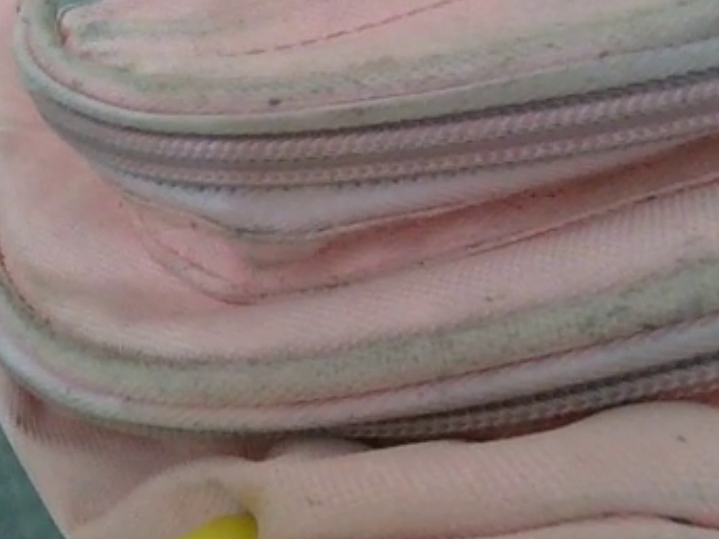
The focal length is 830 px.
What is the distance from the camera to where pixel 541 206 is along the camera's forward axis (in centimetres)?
10.0

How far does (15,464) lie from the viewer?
24.2 cm

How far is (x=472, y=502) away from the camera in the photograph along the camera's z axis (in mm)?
73

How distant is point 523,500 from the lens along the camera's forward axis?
71 mm

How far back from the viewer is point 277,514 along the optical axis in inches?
3.15

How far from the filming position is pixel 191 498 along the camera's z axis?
92 millimetres

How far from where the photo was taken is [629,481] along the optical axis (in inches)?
2.76
